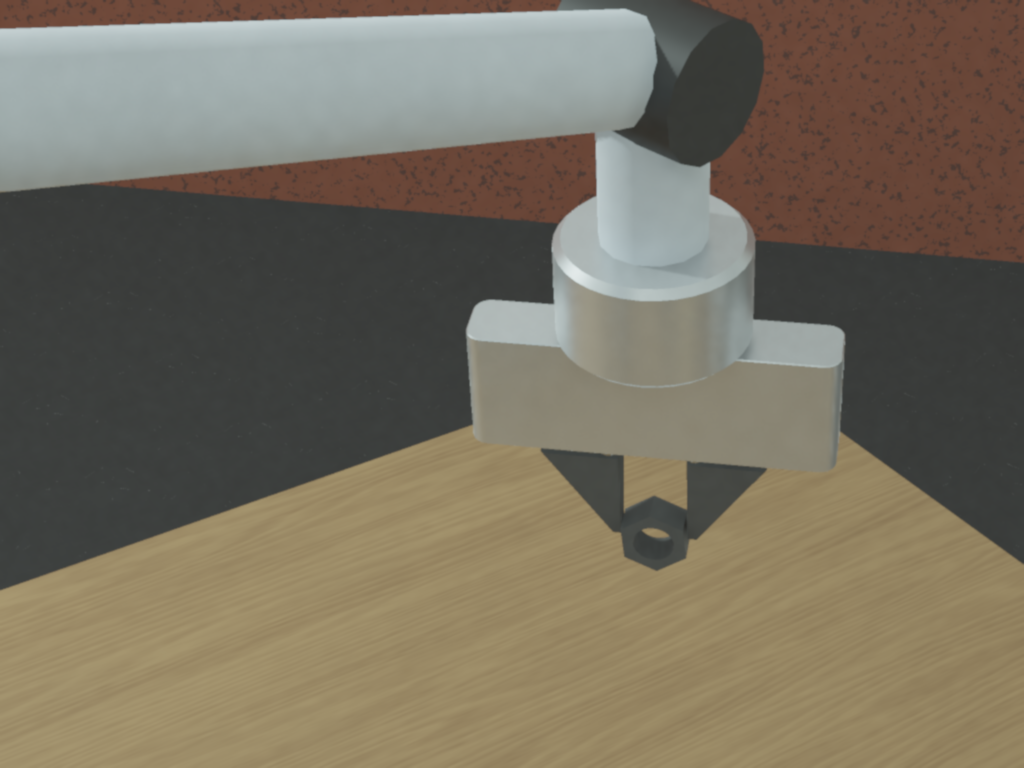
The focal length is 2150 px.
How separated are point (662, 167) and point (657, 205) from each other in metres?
0.02

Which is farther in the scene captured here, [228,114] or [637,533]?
[637,533]

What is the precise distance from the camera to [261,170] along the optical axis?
3001 millimetres

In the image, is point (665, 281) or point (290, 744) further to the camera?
point (290, 744)

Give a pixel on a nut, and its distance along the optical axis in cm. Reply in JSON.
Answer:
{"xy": [654, 547], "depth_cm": 88.5}

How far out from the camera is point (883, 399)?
104.28 inches

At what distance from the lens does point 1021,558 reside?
7.833 feet

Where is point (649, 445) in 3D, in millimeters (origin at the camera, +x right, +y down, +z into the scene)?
(53, 24, 834)

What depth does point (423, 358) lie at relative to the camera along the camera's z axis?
105.89 inches

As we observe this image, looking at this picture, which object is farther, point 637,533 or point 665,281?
point 637,533

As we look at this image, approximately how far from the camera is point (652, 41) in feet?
2.35

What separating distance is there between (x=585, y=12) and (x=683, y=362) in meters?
0.14

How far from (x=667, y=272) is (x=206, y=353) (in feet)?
6.43

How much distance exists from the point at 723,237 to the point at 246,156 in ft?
0.81

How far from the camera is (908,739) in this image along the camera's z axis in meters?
1.14

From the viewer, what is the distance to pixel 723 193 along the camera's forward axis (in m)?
2.94

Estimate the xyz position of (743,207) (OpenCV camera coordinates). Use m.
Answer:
(0.318, -0.242, 2.951)

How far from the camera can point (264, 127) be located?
586mm
